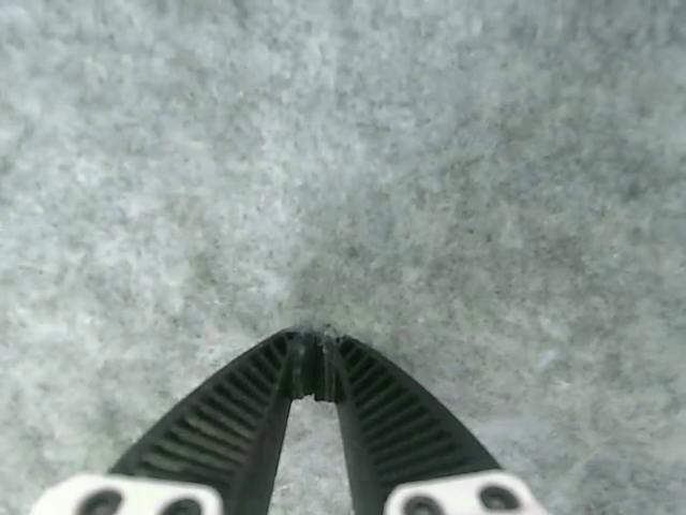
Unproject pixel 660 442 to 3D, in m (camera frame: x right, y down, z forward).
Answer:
(0.099, 0.058, 0.149)

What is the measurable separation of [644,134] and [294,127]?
0.095 m

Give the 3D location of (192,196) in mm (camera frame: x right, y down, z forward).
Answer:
(-39, -15, 131)

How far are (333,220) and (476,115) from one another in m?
0.047

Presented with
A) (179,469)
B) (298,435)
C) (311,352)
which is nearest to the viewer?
(179,469)

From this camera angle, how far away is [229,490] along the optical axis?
7.5cm

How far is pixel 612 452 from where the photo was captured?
0.148 metres

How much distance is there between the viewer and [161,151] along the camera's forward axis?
0.129m

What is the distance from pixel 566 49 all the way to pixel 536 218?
44 mm

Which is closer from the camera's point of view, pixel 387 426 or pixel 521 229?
pixel 387 426

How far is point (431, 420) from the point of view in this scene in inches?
3.70

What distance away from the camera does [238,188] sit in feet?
0.431

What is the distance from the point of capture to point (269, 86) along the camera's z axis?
0.127 m

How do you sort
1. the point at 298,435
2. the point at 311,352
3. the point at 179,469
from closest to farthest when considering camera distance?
the point at 179,469
the point at 311,352
the point at 298,435

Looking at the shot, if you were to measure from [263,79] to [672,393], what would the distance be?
149 mm

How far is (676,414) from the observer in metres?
0.147

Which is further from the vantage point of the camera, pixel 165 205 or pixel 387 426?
pixel 165 205

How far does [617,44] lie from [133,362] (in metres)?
0.157

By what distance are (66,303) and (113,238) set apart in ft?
0.074

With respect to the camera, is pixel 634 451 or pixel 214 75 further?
pixel 634 451

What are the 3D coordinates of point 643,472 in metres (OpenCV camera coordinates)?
(0.095, 0.068, 0.150)

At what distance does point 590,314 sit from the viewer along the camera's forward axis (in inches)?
5.53

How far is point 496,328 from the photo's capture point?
0.459 ft
